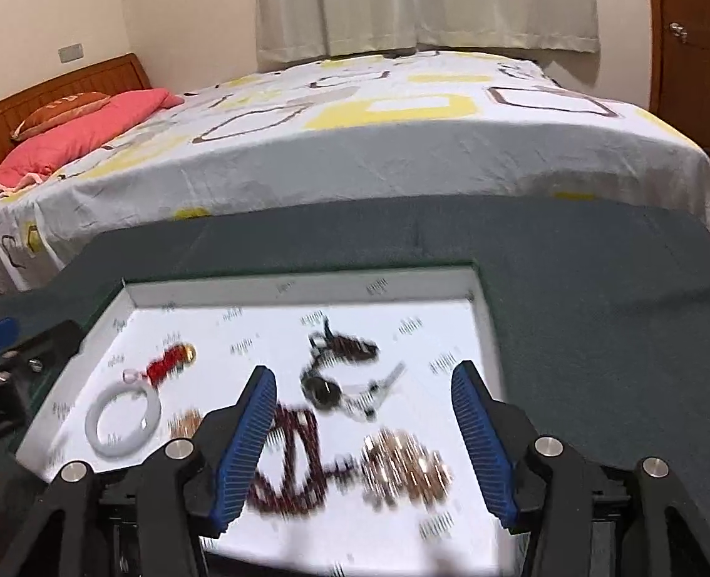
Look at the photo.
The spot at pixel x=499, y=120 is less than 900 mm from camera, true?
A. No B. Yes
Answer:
B. Yes
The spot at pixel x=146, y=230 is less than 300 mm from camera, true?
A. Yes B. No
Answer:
B. No
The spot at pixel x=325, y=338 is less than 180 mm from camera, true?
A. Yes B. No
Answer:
B. No
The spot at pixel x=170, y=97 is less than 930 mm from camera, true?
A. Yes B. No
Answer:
B. No
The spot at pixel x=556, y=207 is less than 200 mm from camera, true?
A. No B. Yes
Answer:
A. No
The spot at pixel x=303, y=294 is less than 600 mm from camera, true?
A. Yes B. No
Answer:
A. Yes
